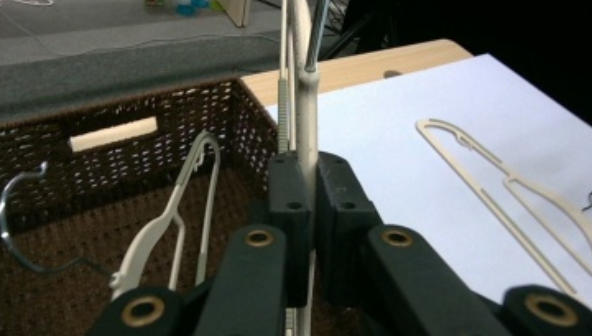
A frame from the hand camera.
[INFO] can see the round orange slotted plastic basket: no
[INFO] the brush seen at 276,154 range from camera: no brush in this image
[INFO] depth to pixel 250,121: 345mm
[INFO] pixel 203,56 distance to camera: 1564mm
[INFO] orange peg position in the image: not in view
